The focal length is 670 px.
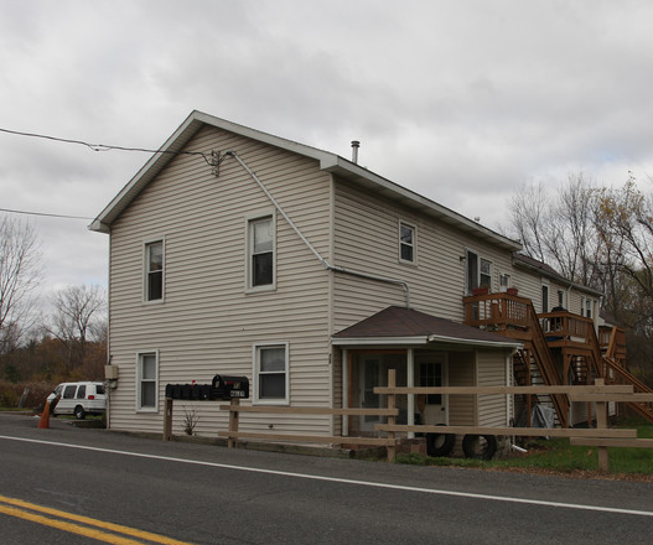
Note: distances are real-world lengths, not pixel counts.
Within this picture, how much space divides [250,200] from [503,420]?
917 cm

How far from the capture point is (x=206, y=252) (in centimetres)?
1649

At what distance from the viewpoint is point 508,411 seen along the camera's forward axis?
1690 cm

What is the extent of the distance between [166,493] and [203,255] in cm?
973

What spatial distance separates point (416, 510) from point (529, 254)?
3831cm

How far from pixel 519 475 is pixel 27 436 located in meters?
9.64

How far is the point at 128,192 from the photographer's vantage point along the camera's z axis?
18086 mm

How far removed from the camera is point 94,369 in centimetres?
5524

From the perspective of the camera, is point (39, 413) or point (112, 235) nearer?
point (112, 235)

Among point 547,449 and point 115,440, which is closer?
point 115,440

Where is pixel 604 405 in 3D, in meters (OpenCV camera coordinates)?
(3.96, 1.90, 9.39)

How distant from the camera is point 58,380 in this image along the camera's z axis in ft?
151

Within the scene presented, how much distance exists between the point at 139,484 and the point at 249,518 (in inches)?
89.2

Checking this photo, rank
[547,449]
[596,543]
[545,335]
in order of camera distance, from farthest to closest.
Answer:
[545,335]
[547,449]
[596,543]

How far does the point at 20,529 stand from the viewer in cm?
578

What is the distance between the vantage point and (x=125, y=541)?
5.33m

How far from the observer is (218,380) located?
12.7 metres

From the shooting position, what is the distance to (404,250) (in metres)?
16.5

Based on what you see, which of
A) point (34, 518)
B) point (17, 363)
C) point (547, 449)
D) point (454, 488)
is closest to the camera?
point (34, 518)

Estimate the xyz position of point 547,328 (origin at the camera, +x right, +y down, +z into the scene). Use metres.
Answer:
(7.56, 1.93, 22.64)

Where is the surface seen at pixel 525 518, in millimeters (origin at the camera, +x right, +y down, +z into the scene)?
(1837, 2264, 6065)

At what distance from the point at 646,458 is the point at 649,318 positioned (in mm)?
28461
